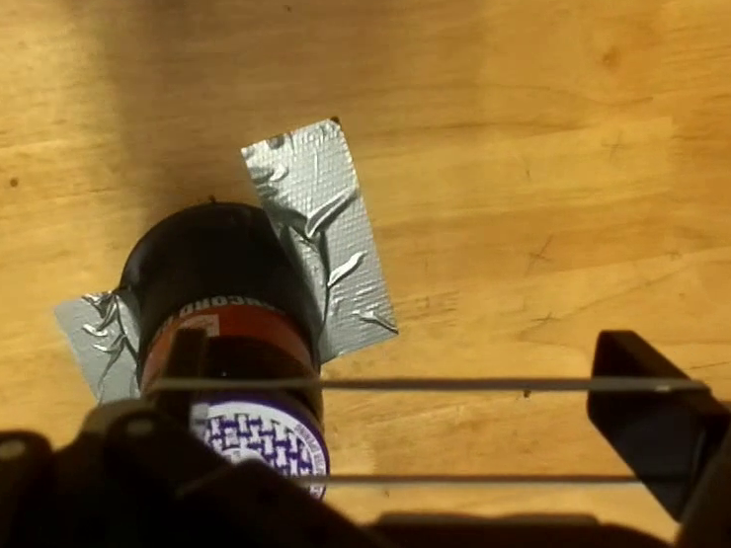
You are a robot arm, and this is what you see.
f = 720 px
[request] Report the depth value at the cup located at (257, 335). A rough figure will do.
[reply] 27 cm.
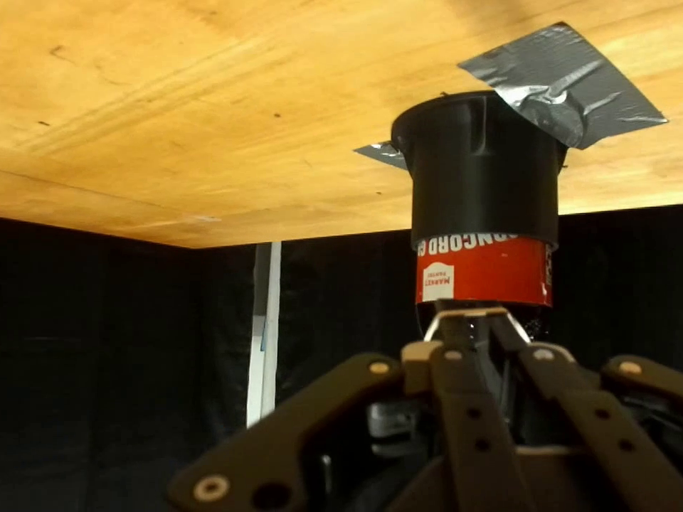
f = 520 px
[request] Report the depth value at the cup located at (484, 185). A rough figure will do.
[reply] 26 cm.
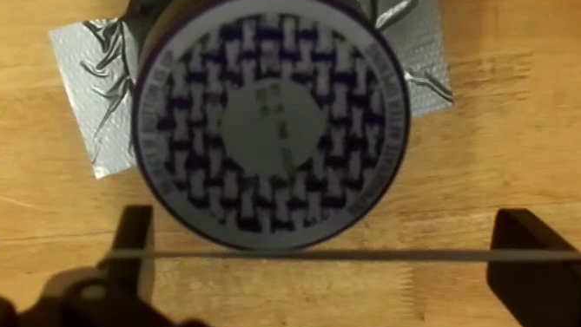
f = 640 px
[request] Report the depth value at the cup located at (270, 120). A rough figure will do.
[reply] 15 cm.
